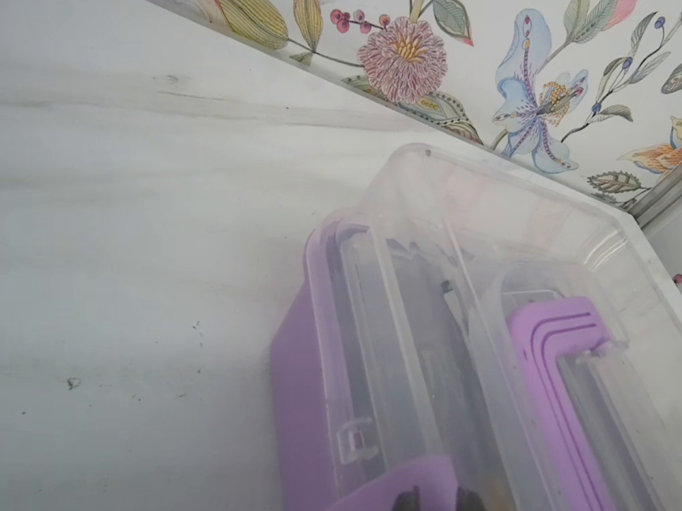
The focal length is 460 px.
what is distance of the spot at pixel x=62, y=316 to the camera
Somewhere near 212 mm.

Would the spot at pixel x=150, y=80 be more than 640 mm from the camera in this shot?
No

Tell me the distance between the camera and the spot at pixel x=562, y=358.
132 mm or so.

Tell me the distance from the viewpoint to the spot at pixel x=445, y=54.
Estimated at 459 mm.

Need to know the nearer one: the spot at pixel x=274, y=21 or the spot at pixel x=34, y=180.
The spot at pixel x=34, y=180 is closer to the camera.

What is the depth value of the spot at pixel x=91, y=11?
Approximately 337 mm.

